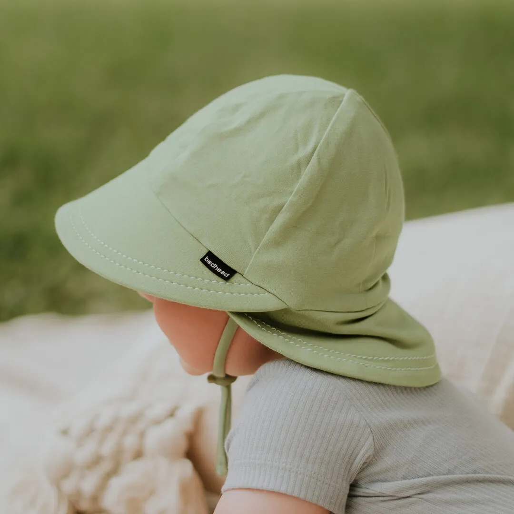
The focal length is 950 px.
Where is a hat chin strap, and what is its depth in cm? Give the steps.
Position in the image: (225, 393)
Edge pixels: (221, 473), (229, 316)
Size in the image = √((229 − 221)² + (473 − 316)²) = 157 px
Physical size ≈ 12.1 cm
Depth = focal length × physical size / size in the image = 950 × 12.1 / 157 = 73.2 cm
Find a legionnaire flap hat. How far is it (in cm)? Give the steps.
Position in the image: (268, 229)
Edge pixels: (135, 164), (431, 340)
Size in the image = √((431 − 135)² + (340 − 164)²) = 344 px
Physical size ≈ 23.2 cm
Depth = focal length × physical size / size in the image = 950 × 23.2 / 344 = 64.1 cm
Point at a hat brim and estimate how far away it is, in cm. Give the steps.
Position in the image: (149, 249)
Edge pixels: (67, 203), (281, 308)
Size in the image = √((281 − 67)² + (308 − 203)²) = 238 px
Physical size ≈ 16.2 cm
Depth = focal length × physical size / size in the image = 950 × 16.2 / 238 = 64.7 cm
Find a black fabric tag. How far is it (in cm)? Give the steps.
Position in the image: (217, 265)
Edge pixels: (203, 256), (231, 276)
Size in the image = √((231 − 203)² + (276 − 256)²) = 34 px
Physical size ≈ 2.3 cm
Depth = focal length × physical size / size in the image = 950 × 2.3 / 34 = 64.3 cm
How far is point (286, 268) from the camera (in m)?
0.624
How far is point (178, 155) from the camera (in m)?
0.663
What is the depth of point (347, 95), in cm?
66.3
